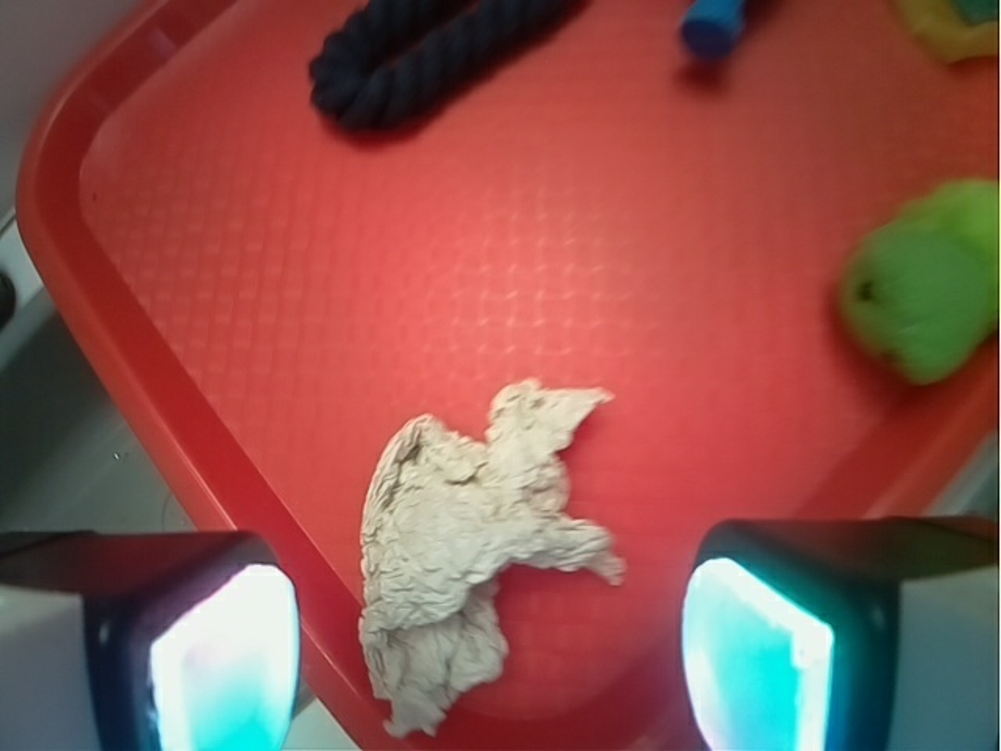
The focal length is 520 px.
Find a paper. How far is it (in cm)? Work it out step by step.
Position in the image: (460, 509)
Endpoints: (364, 567), (610, 547)
Span in pixels = √((610 - 364)² + (567 - 547)²) = 247 px
Real span ≈ 6.5 cm
Distance = focal length × real span / span in pixels = 520 × 6.5 / 247 = 13.7 cm
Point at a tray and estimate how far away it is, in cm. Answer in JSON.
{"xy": [627, 219], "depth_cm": 16.1}
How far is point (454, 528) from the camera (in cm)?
12.5
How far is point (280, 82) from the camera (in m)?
0.189
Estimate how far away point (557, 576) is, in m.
0.147
